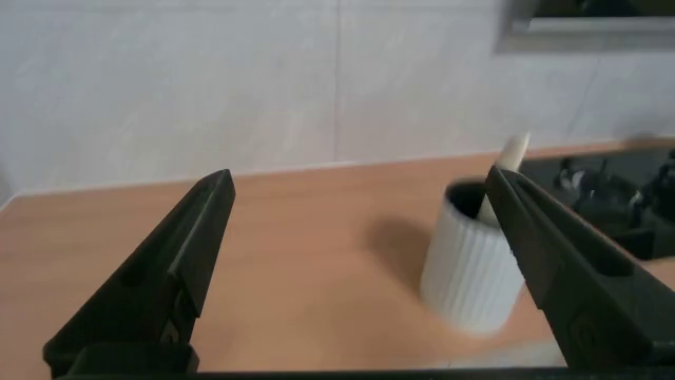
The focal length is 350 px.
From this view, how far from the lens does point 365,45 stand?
2.639ft

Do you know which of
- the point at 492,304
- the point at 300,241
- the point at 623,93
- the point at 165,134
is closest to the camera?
the point at 492,304

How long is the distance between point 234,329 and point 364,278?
0.231 metres

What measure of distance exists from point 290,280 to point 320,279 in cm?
5.1

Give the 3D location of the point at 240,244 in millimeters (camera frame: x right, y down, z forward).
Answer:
(-186, 96, 658)

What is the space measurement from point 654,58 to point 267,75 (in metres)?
1.180

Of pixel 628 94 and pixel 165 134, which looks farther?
pixel 628 94

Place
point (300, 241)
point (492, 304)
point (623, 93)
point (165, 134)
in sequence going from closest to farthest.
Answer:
point (492, 304) < point (300, 241) < point (165, 134) < point (623, 93)

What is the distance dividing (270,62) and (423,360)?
0.675 meters

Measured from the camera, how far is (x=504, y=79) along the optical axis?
3.093 ft

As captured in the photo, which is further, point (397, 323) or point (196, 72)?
point (196, 72)

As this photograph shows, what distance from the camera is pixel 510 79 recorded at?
948mm

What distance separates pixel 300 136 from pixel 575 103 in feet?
2.873

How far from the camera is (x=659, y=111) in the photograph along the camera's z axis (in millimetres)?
1180

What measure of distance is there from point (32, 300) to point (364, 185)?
67.4 centimetres

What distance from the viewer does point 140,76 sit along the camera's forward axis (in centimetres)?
73.2

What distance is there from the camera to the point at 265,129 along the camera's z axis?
2.846ft

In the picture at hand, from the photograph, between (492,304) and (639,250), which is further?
(639,250)

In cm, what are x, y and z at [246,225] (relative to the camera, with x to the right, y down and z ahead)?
(-18.9, 6.4, 70.7)

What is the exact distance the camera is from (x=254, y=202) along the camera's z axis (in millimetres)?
776

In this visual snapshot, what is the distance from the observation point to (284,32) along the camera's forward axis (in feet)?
2.457

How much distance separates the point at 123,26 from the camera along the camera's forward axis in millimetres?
675

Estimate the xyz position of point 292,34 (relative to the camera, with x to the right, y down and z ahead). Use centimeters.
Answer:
(-9.9, -35.7, 75.4)
